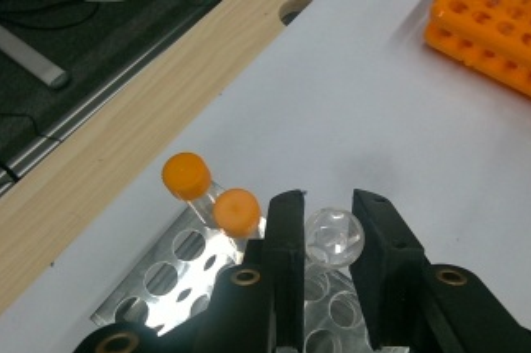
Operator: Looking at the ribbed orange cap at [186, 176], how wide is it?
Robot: ~2.3 cm
